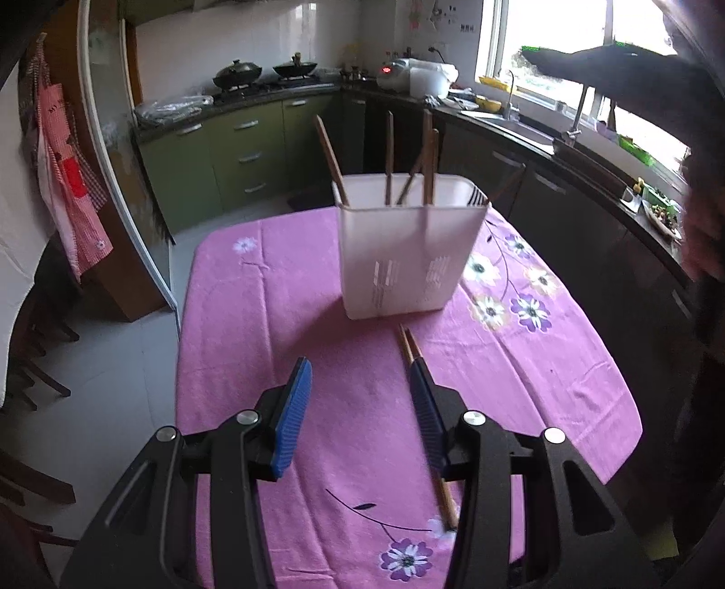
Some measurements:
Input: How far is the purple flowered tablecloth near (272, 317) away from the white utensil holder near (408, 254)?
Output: around 7.3 inches
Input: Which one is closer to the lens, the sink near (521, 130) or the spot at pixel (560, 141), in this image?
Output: the spot at pixel (560, 141)
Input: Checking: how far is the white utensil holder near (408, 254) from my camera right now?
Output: around 10.4 inches
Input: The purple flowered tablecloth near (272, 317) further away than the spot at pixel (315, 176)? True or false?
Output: false
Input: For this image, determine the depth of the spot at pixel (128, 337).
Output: around 42.8 inches
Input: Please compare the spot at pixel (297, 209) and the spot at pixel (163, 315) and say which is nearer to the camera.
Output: the spot at pixel (163, 315)
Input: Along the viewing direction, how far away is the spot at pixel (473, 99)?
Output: around 43.2 inches
